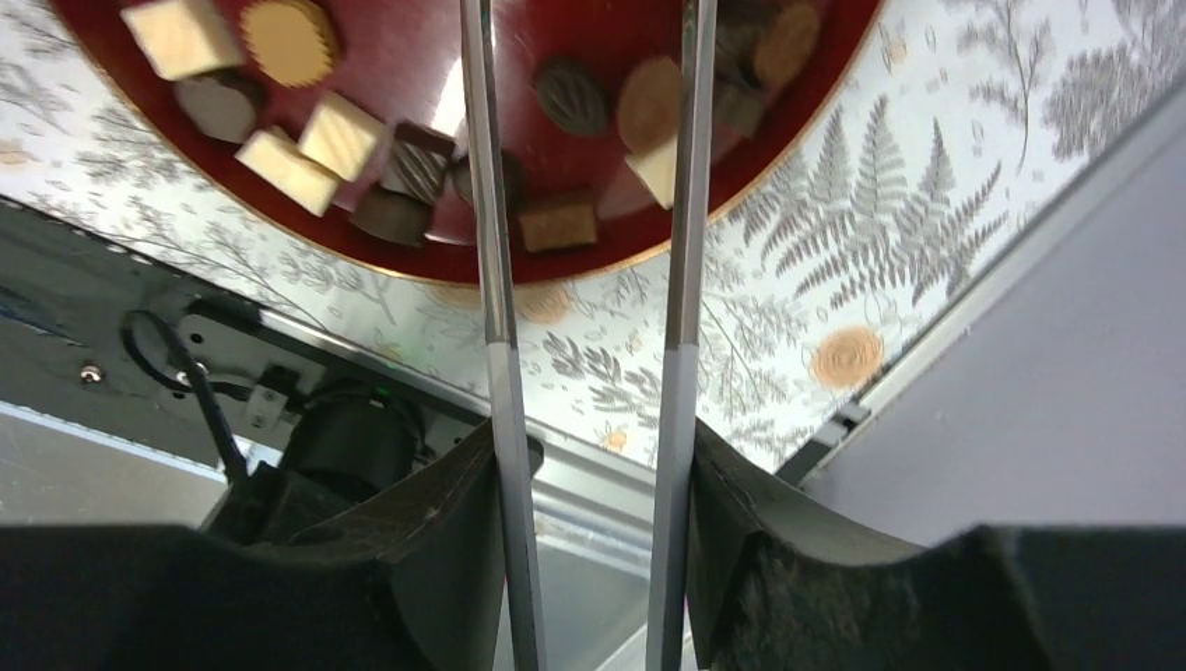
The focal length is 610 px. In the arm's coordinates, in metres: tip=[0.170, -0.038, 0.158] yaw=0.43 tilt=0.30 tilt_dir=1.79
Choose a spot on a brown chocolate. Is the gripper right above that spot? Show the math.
Brown chocolate: pixel (557, 220)
Where the gripper would land: (577, 212)
Gap right in the picture ≈ -0.008 m
Gap up in the picture ≈ -0.004 m
Picture right, in the arm's axes = (cos(yaw), sin(yaw)) = (cos(0.43), sin(0.43)) = (0.909, 0.417)
Picture up, in the arm's axes = (-sin(yaw), cos(yaw)) = (-0.417, 0.909)
Move = gap right × picture right + gap up × picture up = -0.008 × (0.909, 0.417) + (-0.004) × (-0.417, 0.909) = (-0.006, -0.007) m
New position = tip + move = (0.170, -0.038) + (-0.006, -0.007) = (0.164, -0.045) m
Distance to move = √((-0.006)² + (-0.007)²) = 0.009 m
Lined up (within 0.02 m)? 0.009 < 0.02, so yes
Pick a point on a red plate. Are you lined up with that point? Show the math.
Red plate: pixel (397, 73)
Where the gripper would land: (577, 212)
Gap right in the picture ≈ -0.070 m
Gap up in the picture ≈ 0.055 m
Picture right, in the arm's axes = (cos(yaw), sin(yaw)) = (cos(0.43), sin(0.43)) = (0.909, 0.417)
Picture up, in the arm's axes = (-sin(yaw), cos(yaw)) = (-0.417, 0.909)
Move = gap right × picture right + gap up × picture up = -0.070 × (0.909, 0.417) + 0.055 × (-0.417, 0.909) = (-0.087, 0.021) m
New position = tip + move = (0.170, -0.038) + (-0.087, 0.021) = (0.083, -0.017) m
Distance to move = √((-0.087)² + 0.021²) = 0.089 m
Lined up (within 0.02 m)? 0.089 ≥ 0.02, so no
